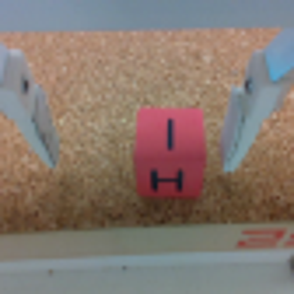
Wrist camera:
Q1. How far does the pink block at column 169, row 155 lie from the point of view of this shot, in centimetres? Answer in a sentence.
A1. Seen from the camera, the pink block at column 169, row 155 lies at a depth of 17.8 cm.

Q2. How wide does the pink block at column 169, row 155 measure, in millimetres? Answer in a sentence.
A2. The estimated width of the pink block at column 169, row 155 is 34 mm.

